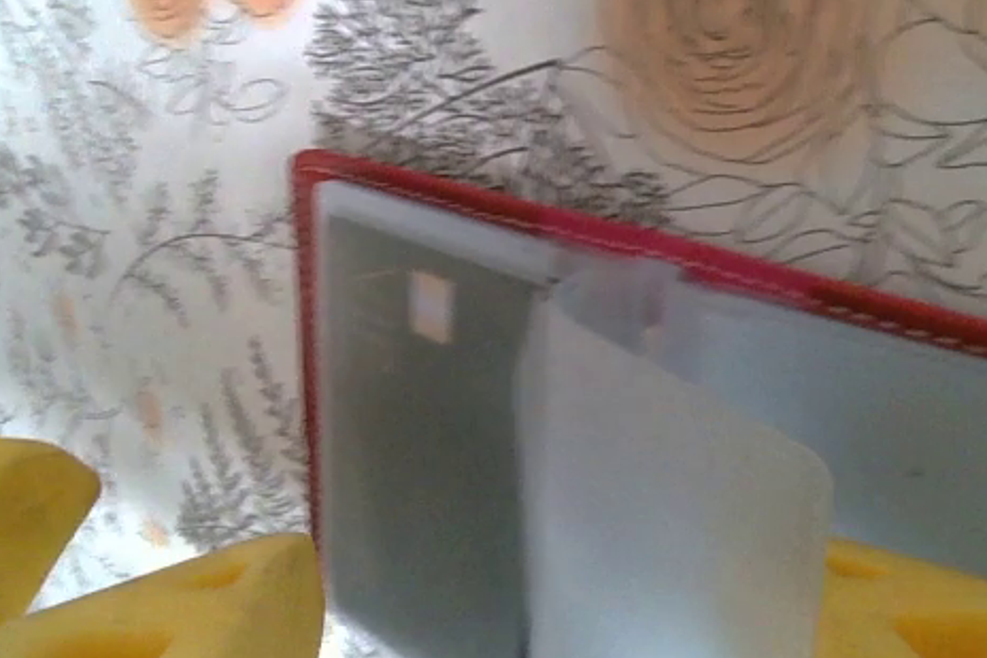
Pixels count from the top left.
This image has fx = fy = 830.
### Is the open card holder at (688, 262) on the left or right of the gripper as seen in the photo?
The open card holder at (688, 262) is positioned to the gripper's right.

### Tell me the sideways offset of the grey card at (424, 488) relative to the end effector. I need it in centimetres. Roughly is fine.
Lining my fingers up with the grey card at (424, 488) takes a sideways move of 2cm to the left.

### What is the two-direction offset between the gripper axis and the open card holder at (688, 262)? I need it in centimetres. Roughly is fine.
To center the open card holder at (688, 262) on the tool axis, the gripper moves 2cm to the right and 2cm up.

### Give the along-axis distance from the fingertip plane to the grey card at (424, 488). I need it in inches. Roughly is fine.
Depth-wise, along the approach, the grey card at (424, 488) lies in front of the fingers by 2in.

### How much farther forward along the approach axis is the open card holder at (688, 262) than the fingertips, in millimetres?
Along the gripper's pointing direction, the open card holder at (688, 262) lies ahead of the fingertips by 33mm.

